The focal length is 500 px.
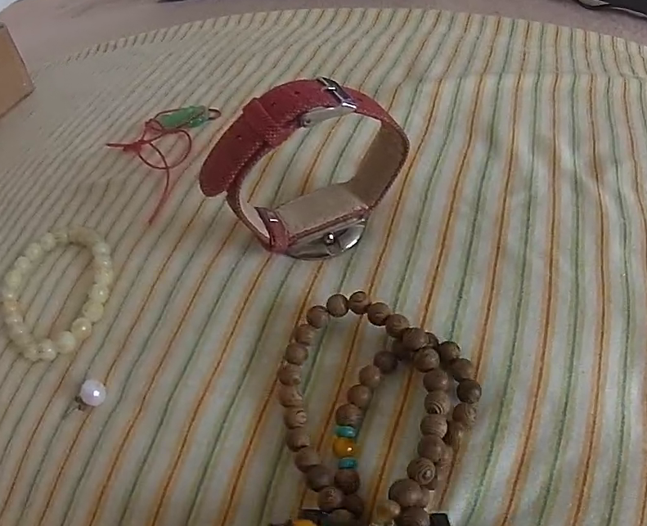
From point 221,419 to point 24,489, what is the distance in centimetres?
7.6

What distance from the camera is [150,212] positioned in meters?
0.208

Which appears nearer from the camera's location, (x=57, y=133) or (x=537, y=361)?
(x=537, y=361)

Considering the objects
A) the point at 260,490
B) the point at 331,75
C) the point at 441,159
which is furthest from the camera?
the point at 331,75

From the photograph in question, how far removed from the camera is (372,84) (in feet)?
0.811

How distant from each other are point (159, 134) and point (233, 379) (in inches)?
6.06

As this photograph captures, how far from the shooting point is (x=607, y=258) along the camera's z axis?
0.525 feet

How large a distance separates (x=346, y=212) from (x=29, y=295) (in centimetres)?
13.7

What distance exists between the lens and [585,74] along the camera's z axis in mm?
243

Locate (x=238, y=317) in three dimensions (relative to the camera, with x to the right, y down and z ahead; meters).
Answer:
(-0.028, 0.017, 0.164)

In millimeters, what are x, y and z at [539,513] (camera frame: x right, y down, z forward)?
(56, 63, 110)

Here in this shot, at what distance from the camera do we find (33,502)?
131 mm

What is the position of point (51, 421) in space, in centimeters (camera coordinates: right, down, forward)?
(-9.6, 4.9, 15.0)

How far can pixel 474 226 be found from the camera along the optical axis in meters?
0.176

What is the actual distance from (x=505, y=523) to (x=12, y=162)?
323mm

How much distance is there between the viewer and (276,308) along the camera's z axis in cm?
16.4

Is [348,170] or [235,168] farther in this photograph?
[348,170]

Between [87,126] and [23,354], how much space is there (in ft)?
0.522

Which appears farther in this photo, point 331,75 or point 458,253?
point 331,75

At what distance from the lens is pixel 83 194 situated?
0.229 meters

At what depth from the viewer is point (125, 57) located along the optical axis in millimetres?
338

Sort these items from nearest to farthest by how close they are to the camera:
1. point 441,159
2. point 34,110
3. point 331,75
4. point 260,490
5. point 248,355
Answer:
point 260,490
point 248,355
point 441,159
point 331,75
point 34,110

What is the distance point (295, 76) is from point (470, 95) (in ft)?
0.307
